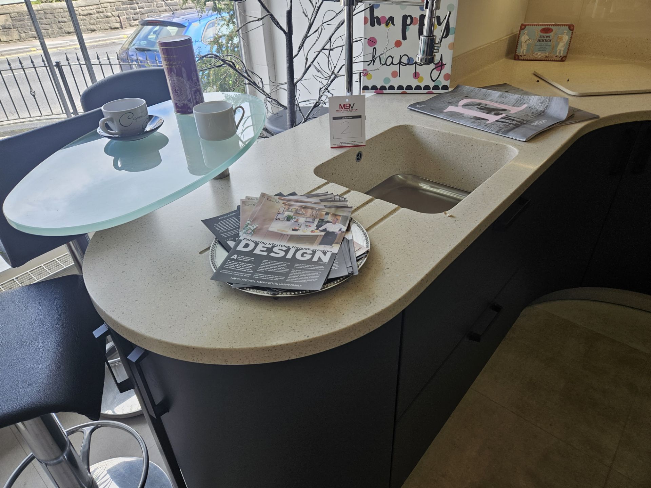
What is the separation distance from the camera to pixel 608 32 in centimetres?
199

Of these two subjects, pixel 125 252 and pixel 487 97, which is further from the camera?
pixel 487 97

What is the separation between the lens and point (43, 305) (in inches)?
39.3

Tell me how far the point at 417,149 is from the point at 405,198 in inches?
6.9

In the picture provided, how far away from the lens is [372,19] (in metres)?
1.51

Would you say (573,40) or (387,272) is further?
(573,40)

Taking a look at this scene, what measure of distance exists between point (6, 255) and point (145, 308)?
0.70 meters

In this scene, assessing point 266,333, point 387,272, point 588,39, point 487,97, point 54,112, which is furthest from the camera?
point 54,112

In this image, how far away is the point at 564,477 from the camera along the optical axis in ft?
4.37

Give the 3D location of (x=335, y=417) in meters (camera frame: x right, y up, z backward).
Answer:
(0.02, -0.32, -0.80)

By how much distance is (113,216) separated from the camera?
2.81 ft

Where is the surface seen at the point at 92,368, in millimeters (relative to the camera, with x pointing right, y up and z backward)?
(-471, -251, -887)

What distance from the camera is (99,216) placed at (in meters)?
0.86

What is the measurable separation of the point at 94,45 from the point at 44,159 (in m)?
1.70

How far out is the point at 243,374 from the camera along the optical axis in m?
0.69

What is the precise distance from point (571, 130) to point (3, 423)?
62.0 inches

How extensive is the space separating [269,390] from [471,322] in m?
0.69

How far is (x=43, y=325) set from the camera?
94cm

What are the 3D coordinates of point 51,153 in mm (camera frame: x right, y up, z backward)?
(-766, 253, -1226)

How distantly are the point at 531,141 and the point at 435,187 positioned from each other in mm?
314

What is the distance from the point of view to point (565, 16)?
207 cm

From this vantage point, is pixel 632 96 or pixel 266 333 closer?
pixel 266 333

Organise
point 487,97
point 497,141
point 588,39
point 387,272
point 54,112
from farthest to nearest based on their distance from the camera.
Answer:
point 54,112
point 588,39
point 487,97
point 497,141
point 387,272
